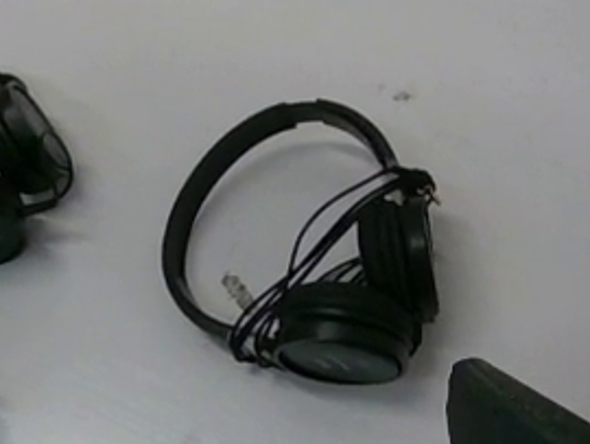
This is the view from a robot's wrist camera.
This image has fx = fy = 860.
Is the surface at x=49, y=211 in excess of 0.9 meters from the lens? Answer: no
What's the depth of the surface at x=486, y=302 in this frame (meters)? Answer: 0.471 meters
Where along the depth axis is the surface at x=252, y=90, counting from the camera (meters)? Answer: 0.571 meters
